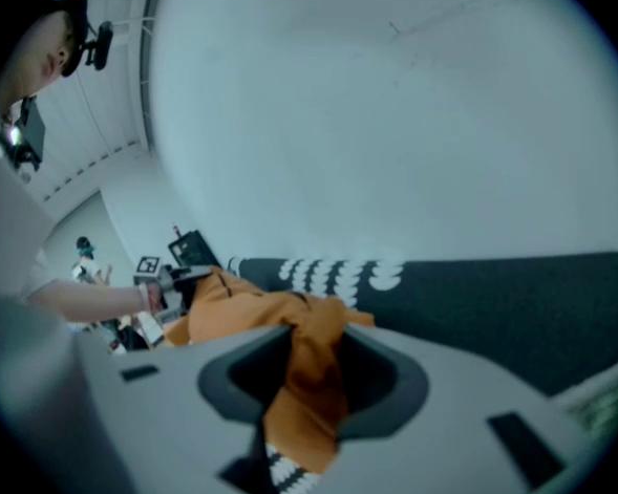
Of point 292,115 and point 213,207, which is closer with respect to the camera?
point 292,115

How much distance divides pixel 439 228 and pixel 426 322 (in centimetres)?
12.6

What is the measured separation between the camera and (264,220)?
0.467 m

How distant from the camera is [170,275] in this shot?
1.002ft

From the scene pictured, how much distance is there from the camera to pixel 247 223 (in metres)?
0.575

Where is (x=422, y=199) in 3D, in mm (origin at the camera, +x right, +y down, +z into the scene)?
(143, -60, 171)

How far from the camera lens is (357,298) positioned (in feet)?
0.805

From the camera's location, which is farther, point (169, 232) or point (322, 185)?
point (169, 232)

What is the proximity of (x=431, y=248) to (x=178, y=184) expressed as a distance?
189.9cm

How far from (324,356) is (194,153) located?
36.57 inches

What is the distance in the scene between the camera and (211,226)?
1027 mm

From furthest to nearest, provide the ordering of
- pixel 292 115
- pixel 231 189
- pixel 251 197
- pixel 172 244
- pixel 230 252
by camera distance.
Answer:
pixel 172 244, pixel 230 252, pixel 231 189, pixel 251 197, pixel 292 115

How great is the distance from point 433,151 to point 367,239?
0.537ft

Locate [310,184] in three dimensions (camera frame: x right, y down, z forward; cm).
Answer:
(0.2, -11.7, 28.2)

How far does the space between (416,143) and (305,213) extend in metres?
0.235

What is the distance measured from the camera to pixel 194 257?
1.594 m

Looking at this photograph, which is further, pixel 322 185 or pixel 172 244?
pixel 172 244

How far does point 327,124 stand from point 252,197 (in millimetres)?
321

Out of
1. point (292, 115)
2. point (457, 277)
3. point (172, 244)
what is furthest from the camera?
point (172, 244)

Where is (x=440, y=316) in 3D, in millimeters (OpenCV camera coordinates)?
(167, 89, 157)

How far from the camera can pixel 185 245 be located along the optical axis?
1.518 meters

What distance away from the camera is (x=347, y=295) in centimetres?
25.9

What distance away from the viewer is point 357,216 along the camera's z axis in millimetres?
252
